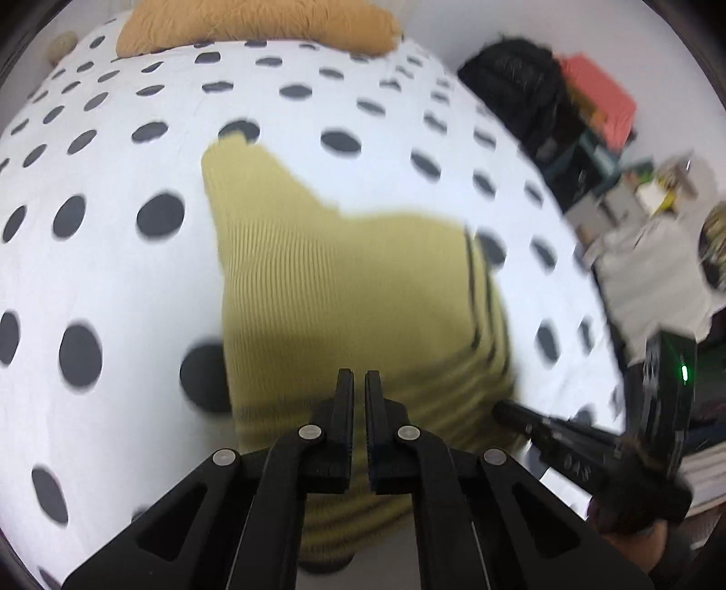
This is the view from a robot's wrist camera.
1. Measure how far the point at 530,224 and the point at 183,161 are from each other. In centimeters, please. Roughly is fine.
57 centimeters.
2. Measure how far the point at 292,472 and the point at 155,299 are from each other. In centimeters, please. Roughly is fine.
20 centimeters.
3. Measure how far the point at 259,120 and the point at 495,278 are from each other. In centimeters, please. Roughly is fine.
38 centimeters.
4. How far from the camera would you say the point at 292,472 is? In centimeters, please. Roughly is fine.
6 centimeters.
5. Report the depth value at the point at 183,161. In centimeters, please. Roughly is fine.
23 centimeters.
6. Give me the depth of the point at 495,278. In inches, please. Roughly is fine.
14 inches.
